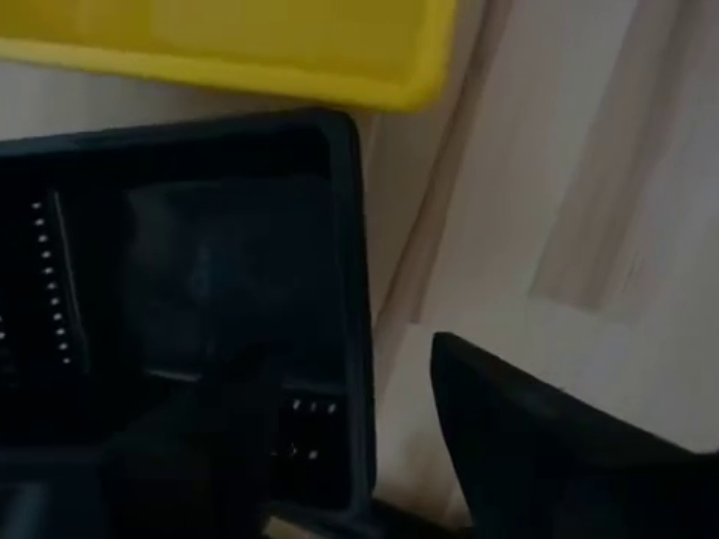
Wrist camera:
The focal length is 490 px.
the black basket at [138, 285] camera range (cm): 24.7
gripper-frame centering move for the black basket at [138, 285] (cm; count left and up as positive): [10.4, -3.4]
